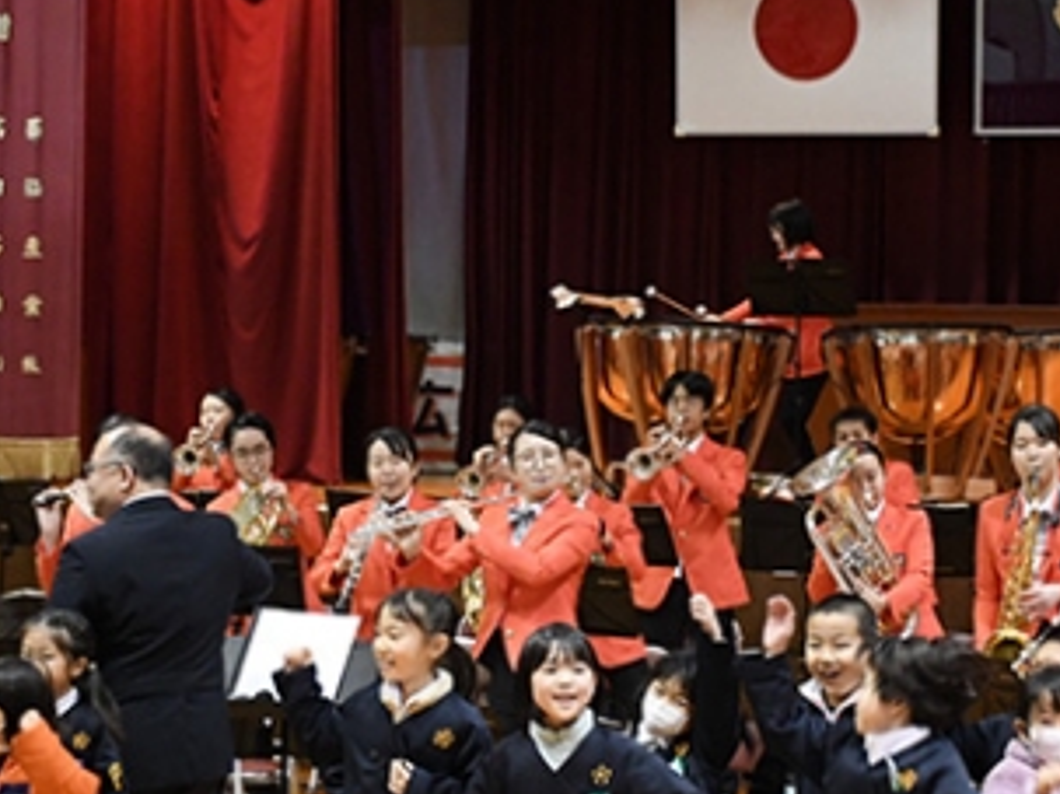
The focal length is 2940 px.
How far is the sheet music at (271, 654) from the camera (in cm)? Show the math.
Endpoints: (229, 697), (357, 619)
True span ≈ 41.7 cm
Apparent span = √((357 − 229)² + (697 − 619)²) = 150 px
Depth = focal length × true span / apparent span = 2940 × 41.7 / 150 = 817.3 cm
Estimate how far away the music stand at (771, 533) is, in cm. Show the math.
Endpoints: (750, 493), (750, 572)
True span ≈ 30.4 cm
Apparent span = 572 − 493 = 79 px
Depth = focal length × true span / apparent span = 2940 × 30.4 / 79 = 1131.3 cm
